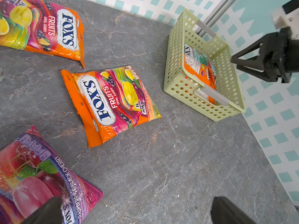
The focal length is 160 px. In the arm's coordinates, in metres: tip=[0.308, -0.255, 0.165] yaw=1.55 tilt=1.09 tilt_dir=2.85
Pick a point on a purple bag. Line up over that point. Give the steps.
Purple bag: at (6, 189)
Where the gripper would land: (85, 215)
Offset right in the picture ~ -0.088 m
Offset up in the picture ~ 0.020 m
Picture right, in the arm's axes = (cos(yaw), sin(yaw)) = (cos(1.55), sin(1.55)) = (0.021, 1.000)
Picture up, in the arm's axes = (-sin(yaw), cos(yaw)) = (-1.000, 0.021)
Move = offset right * picture right + offset up * picture up = -0.088 * (0.021, 1.000) + 0.020 * (-1.000, 0.021) = (-0.022, -0.088) m
New position = tip + move = (0.308, -0.255) + (-0.022, -0.088) = (0.286, -0.343) m
Length of the move = sqrt((-0.022)**2 + (-0.088)**2) = 0.091 m
Lined up to begin with (within 0.02 m)? 0.091 >= 0.02, so no
